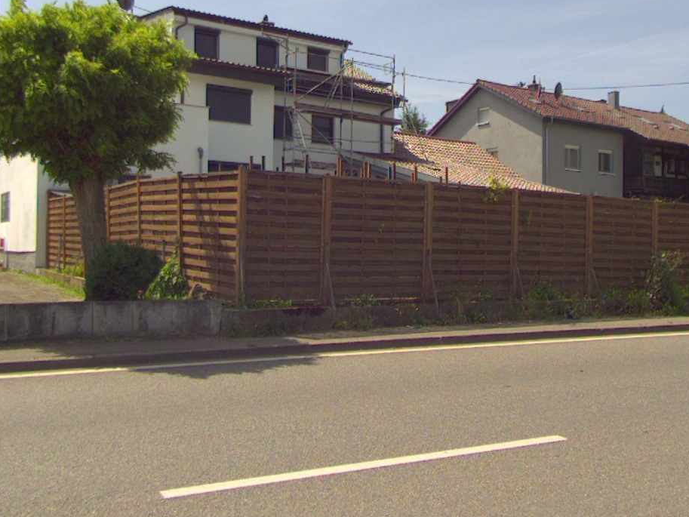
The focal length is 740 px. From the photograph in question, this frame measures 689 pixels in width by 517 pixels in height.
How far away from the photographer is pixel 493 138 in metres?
41.5

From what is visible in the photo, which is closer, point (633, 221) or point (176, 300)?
point (176, 300)

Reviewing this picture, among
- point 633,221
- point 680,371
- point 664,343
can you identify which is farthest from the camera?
point 633,221

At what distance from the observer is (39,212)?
763 inches

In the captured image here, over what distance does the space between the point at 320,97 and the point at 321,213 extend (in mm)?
19784

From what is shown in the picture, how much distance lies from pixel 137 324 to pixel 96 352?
59.0 inches

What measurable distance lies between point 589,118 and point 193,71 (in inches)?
968

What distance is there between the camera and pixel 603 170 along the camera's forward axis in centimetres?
4226

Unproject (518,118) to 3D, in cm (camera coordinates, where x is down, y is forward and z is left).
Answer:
(-719, 4005, -927)

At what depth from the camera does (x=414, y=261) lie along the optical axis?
11753 millimetres

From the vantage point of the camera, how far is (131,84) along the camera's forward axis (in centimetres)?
903

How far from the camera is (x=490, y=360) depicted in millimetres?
8781

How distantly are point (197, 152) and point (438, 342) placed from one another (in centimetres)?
1382

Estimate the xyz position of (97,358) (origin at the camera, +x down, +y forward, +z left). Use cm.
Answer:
(102, 789, 266)

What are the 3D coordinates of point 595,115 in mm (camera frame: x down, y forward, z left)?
(-7569, 41420, -13764)

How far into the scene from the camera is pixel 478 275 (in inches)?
494

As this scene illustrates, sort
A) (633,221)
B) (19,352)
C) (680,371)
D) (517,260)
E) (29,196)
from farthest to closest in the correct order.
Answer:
(29,196), (633,221), (517,260), (680,371), (19,352)

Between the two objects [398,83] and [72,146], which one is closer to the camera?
[72,146]

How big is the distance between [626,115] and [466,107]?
9.95m

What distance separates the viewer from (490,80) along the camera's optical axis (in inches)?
1658

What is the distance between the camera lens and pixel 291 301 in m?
10.3

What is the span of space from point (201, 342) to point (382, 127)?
23.7 metres

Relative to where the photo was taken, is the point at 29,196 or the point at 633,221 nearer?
the point at 633,221
